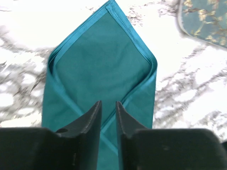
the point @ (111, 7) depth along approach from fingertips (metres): 0.169
